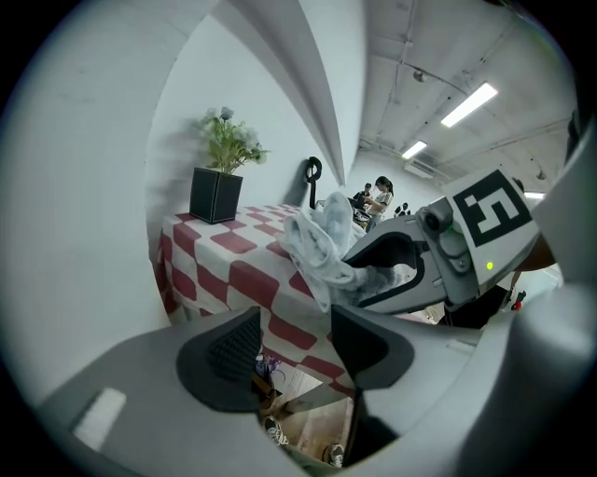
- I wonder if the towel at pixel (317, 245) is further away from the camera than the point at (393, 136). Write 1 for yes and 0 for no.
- 0
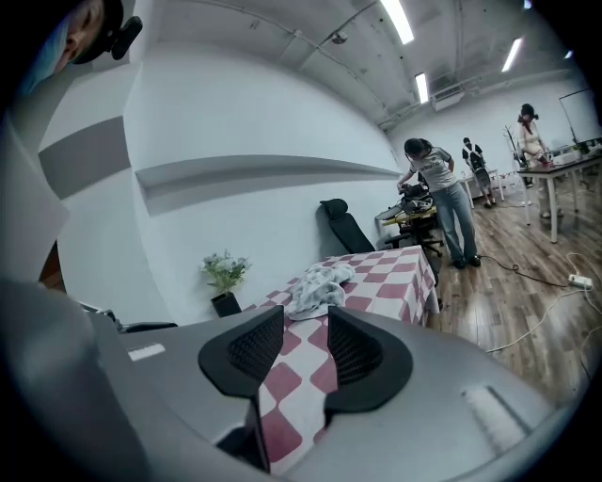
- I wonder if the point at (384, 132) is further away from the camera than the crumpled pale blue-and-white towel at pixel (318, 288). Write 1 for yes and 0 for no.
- 1
